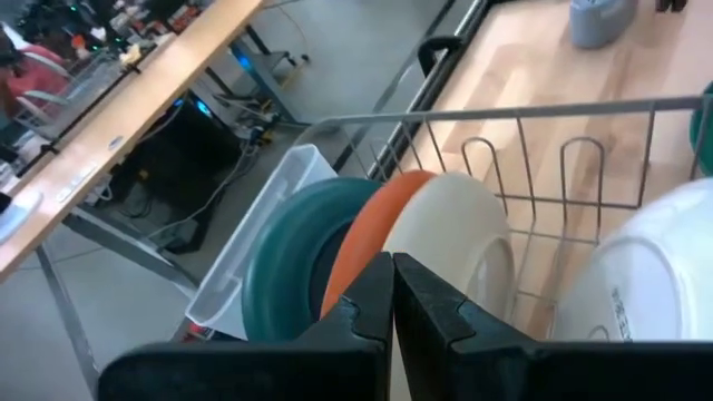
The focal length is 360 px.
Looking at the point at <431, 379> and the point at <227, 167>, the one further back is the point at <227, 167>.
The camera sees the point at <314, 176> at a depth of 33.8 centimetres.
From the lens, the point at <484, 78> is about 52.9 centimetres away.
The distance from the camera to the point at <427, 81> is 56.6 centimetres.
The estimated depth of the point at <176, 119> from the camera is 213.5 centimetres.
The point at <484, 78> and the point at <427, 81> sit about 8.6 centimetres from each other.
